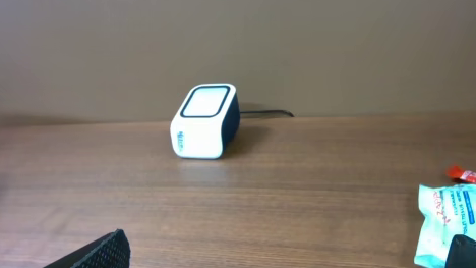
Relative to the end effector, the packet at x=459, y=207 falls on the right.
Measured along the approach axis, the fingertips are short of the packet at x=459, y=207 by 200 mm.
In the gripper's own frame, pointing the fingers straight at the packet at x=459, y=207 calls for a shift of 173 mm to the right and 141 mm down.
